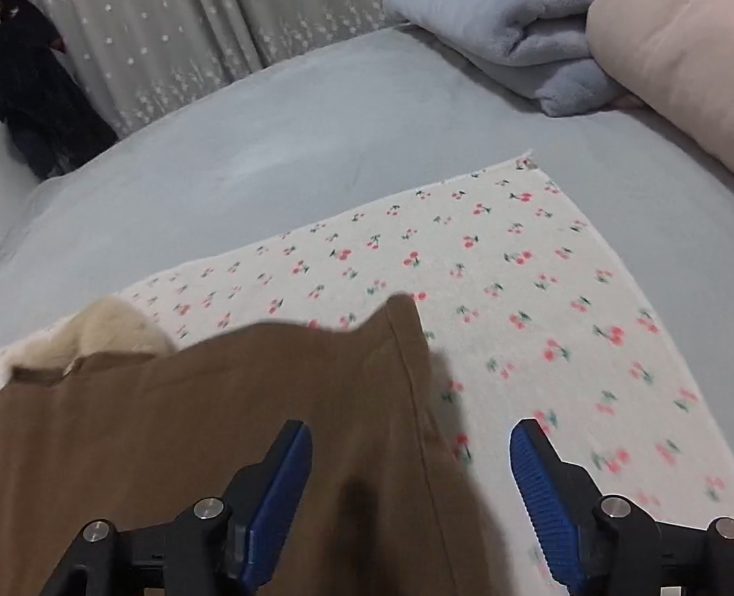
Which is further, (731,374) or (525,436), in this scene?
(731,374)

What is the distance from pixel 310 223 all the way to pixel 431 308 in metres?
0.17

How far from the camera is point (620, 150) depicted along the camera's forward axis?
12.80 inches

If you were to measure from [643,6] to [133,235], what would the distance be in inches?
26.37

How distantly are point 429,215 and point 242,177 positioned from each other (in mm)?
290

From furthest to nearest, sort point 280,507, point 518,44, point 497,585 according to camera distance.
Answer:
point 518,44 > point 497,585 > point 280,507

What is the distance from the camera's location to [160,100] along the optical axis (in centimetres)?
173.1

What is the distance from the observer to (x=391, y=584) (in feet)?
0.39

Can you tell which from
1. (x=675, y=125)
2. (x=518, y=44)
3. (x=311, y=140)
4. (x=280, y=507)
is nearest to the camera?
(x=280, y=507)

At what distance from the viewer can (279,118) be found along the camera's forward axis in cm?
62.7

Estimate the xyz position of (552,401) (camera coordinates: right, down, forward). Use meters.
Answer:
(0.095, 0.053, 0.193)

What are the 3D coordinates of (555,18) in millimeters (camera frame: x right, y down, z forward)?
(213, -343, 374)

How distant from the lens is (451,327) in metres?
0.25

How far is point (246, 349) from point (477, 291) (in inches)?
5.82

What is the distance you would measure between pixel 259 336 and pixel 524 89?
1.383ft

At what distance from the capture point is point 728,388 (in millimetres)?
158

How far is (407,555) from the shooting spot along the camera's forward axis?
0.12 meters

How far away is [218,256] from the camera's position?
38.4cm

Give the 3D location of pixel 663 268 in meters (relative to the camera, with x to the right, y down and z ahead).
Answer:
(0.197, -0.023, 0.224)

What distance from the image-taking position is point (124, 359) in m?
0.25

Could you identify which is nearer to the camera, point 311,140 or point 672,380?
point 672,380

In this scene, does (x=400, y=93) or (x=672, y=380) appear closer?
(x=672, y=380)

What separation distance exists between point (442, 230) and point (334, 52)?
0.81m
